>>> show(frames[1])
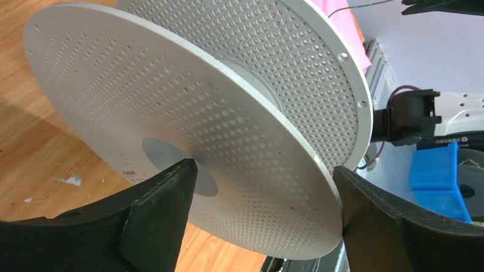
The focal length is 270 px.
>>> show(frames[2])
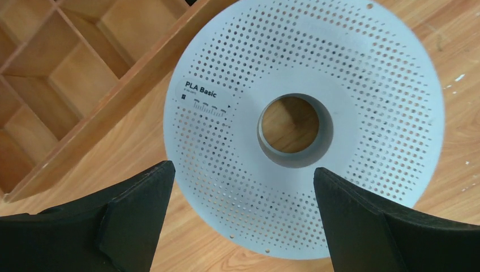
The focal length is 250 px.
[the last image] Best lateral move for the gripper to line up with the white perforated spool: right.
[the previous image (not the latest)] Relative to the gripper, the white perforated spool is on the left.
